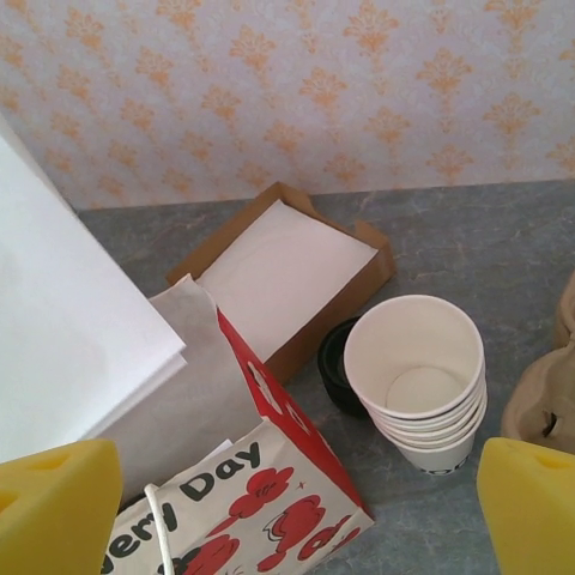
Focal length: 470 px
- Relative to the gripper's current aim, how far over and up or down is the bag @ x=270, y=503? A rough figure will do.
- 2 cm left and 16 cm down
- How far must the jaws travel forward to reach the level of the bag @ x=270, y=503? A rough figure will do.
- 12 cm
